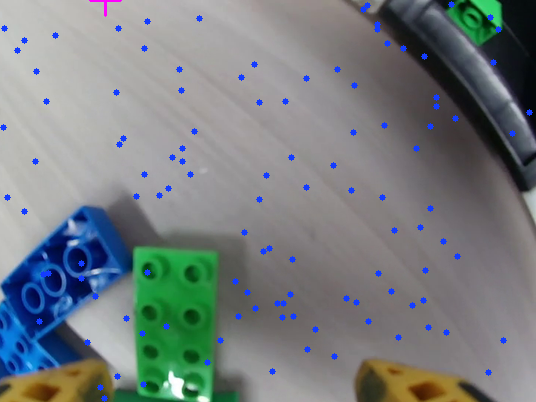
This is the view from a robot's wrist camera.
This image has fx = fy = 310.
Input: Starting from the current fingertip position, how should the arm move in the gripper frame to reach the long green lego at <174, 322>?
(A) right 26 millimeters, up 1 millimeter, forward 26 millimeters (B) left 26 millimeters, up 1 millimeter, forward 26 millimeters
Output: B
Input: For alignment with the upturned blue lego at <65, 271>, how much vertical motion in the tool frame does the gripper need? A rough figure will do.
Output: Up 16 millimeters.
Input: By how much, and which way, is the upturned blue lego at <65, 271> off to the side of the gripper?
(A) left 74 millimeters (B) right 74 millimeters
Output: A
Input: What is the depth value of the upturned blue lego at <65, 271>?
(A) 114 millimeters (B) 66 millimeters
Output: A
